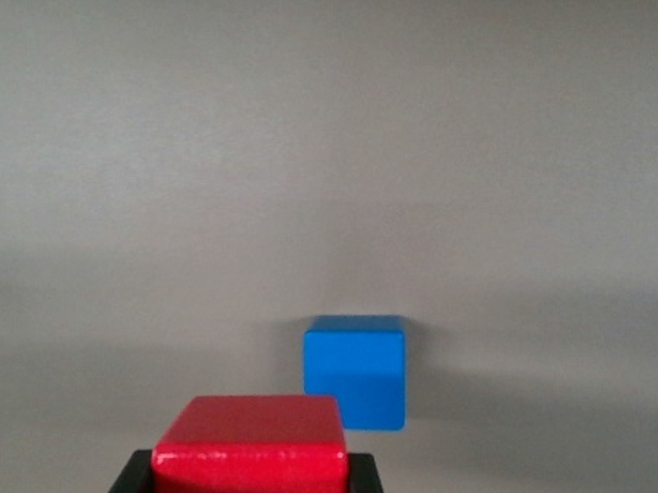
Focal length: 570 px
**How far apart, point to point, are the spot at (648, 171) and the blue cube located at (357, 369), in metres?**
0.181 m

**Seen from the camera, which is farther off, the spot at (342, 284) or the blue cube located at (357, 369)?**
The spot at (342, 284)

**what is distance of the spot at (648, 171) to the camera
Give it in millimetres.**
301 mm

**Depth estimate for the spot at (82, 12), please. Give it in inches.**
13.0 in

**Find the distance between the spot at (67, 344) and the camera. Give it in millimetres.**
339 mm

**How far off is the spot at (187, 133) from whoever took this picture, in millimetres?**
325 mm

